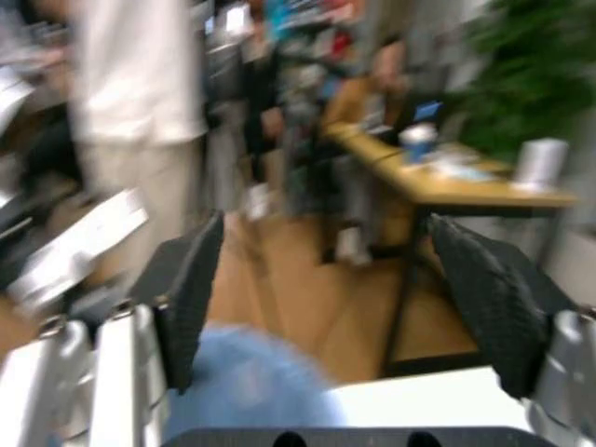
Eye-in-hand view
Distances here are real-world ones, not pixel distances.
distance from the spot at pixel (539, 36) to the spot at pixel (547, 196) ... 1.26 m
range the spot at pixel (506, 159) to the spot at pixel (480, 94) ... 0.40 m
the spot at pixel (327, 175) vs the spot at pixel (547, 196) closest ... the spot at pixel (547, 196)
